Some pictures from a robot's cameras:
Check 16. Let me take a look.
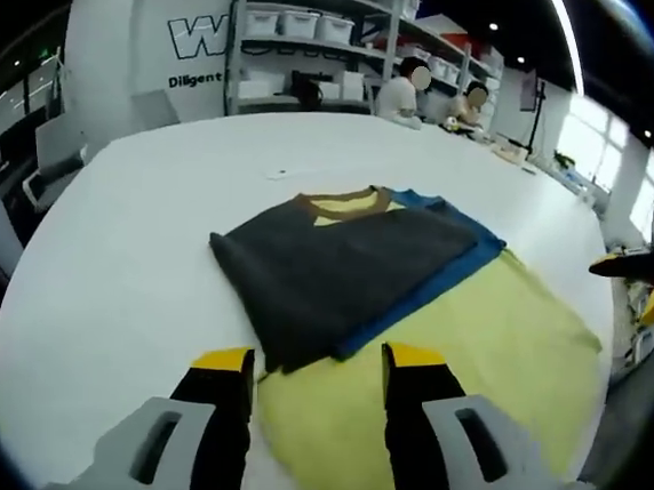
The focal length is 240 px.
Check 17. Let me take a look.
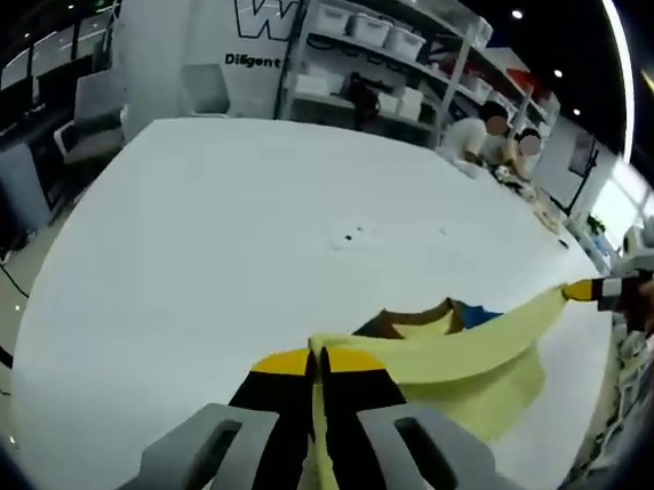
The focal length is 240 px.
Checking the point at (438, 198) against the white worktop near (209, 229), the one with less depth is the white worktop near (209, 229).
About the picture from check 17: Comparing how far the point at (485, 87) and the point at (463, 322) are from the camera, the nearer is the point at (463, 322).
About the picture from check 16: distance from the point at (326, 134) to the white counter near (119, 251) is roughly 578 millimetres
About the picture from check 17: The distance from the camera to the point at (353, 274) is 313 millimetres.
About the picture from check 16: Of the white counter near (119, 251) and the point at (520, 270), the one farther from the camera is the point at (520, 270).
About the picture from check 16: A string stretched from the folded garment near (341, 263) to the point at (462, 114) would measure 2285 millimetres.
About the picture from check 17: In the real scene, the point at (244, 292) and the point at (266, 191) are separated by 212 millimetres, point to point.
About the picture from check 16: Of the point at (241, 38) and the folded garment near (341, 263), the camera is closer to the folded garment near (341, 263).
